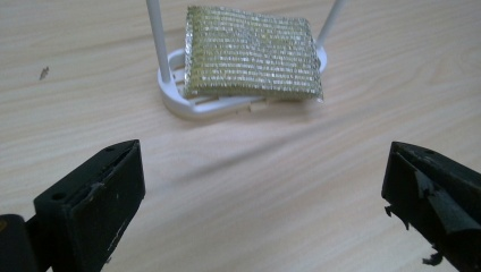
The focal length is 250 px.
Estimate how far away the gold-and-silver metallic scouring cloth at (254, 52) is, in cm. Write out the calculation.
True span ≈ 12.1 cm
Endpoints: (186, 51), (315, 54)
Span in pixels = √((315 - 186)² + (54 - 51)²) = 129 px
Distance from the camera = focal length × true span / span in pixels = 250 × 12.1 / 129 = 23.4 cm
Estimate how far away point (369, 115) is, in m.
0.254
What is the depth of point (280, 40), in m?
0.231
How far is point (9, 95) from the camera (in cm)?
21.5
